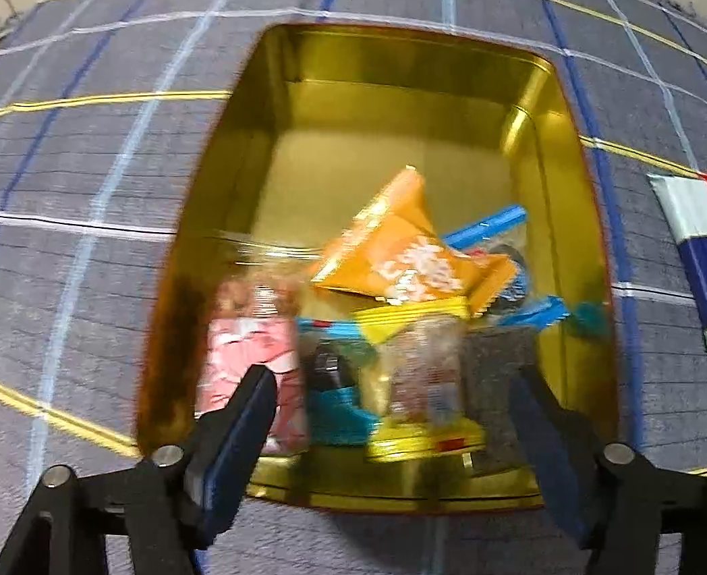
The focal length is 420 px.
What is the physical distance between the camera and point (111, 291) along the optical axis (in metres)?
0.197

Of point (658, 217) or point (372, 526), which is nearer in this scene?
point (372, 526)

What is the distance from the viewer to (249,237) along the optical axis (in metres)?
0.207

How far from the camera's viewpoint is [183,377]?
0.160 m

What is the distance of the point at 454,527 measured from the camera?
0.513 feet

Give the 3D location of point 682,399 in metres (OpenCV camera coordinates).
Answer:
(0.179, 0.066, 0.171)

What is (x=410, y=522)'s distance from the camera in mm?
158

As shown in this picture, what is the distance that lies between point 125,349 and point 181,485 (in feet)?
0.448

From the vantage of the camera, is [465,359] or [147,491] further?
[465,359]

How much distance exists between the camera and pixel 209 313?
0.175 metres

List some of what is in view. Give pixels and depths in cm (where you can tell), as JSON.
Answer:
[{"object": "gold tin", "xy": [564, 143], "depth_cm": 18.8}, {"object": "clear yellow-edged pack", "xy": [423, 386]}]

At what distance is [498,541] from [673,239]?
0.211m

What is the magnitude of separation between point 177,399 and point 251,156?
0.448ft

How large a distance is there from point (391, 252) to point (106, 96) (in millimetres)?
261

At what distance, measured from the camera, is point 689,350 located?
0.595 ft

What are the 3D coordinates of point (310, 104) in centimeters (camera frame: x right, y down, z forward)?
(-2.9, -11.5, 24.3)

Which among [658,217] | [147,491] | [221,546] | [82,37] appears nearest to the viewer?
[147,491]

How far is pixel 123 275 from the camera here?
0.200m
